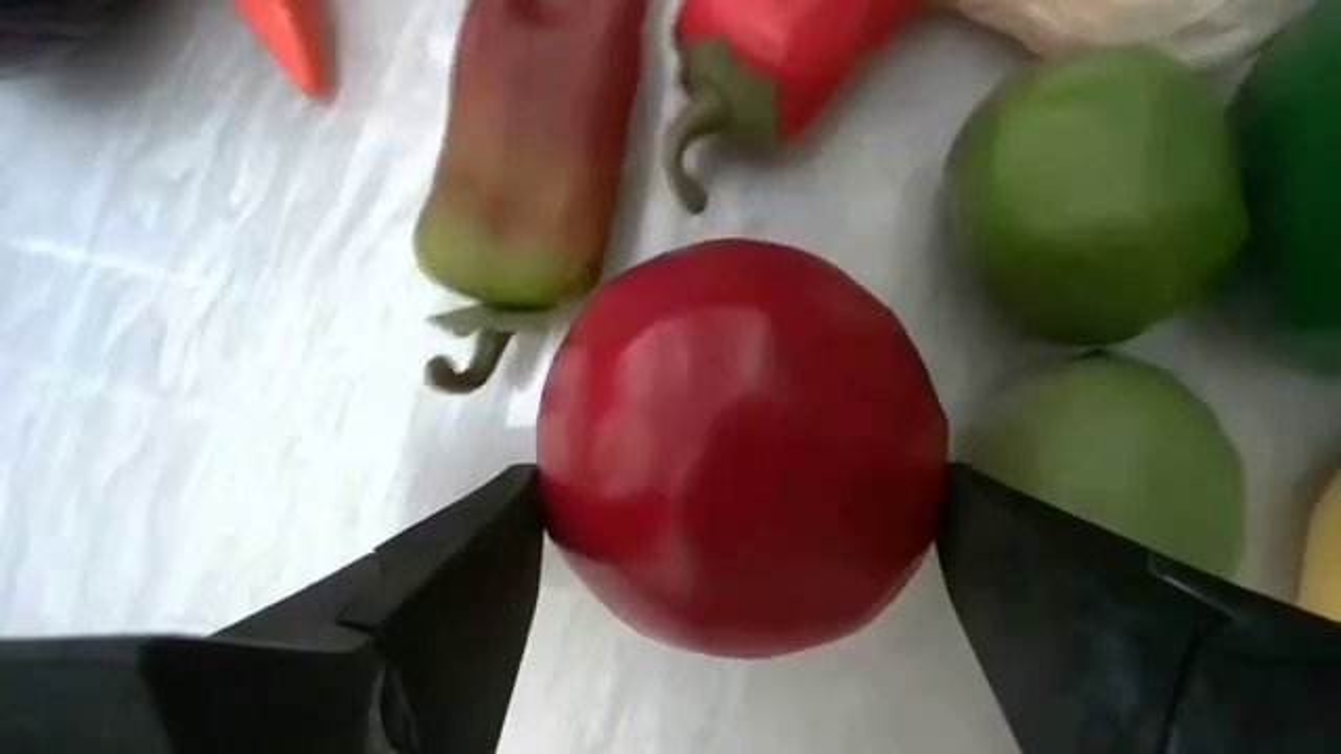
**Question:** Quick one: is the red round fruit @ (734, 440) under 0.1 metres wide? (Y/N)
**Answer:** Y.

